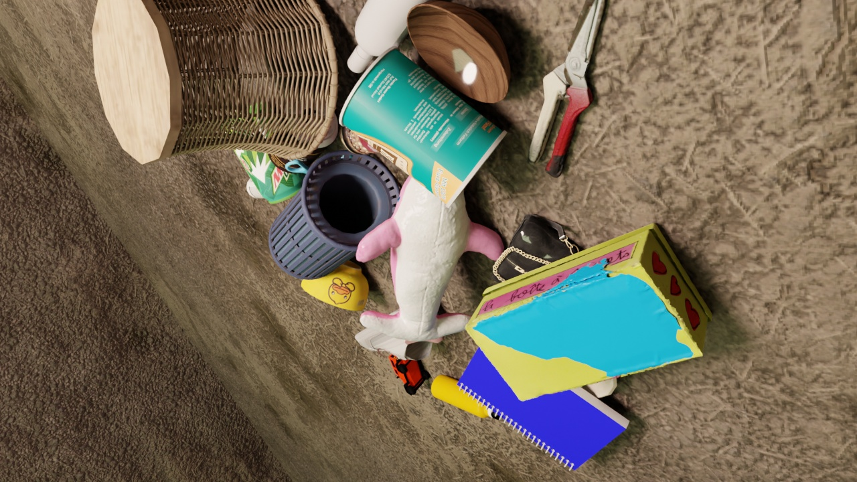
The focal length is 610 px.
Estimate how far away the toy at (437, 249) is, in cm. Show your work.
Endpoints: (462, 193), (390, 338)
Physical size ≈ 20.7 cm
Apparent size = sqrt((462 - 390)^2 + (338 - 193)^2) = 162 px
Depth = focal length * physical size / apparent size = 610 * 20.7 / 162 = 77.9 cm
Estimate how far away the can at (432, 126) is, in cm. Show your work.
Endpoints: (358, 80), (477, 172)
Physical size ≈ 15.7 cm
Apparent size = sqrt((477 - 358)^2 + (172 - 80)^2) = 150 px
Depth = focal length * physical size / apparent size = 610 * 15.7 / 150 = 63.8 cm
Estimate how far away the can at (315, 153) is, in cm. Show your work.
Endpoints: (275, 165), (338, 125)
Physical size ≈ 10.7 cm
Apparent size = sqrt((338 - 275)^2 + (165 - 125)^2) = 75 px
Depth = focal length * physical size / apparent size = 610 * 10.7 / 75 = 87.0 cm
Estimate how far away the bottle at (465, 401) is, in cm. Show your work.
Endpoints: (430, 386), (498, 417)
Physical size ≈ 12.8 cm
Apparent size = sqrt((498 - 430)^2 + (417 - 386)^2) = 75 px
Depth = focal length * physical size / apparent size = 610 * 12.8 / 75 = 104.1 cm
